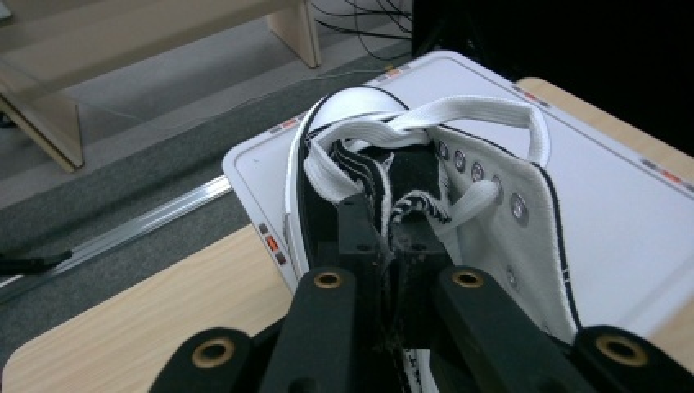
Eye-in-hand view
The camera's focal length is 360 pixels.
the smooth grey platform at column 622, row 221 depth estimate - 21.4 centimeters
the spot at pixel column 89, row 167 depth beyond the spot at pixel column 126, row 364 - 119.2 centimeters
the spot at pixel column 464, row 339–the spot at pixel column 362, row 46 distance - 210.6 centimeters
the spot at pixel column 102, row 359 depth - 36.6 centimeters
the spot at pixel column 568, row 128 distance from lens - 26.3 centimeters
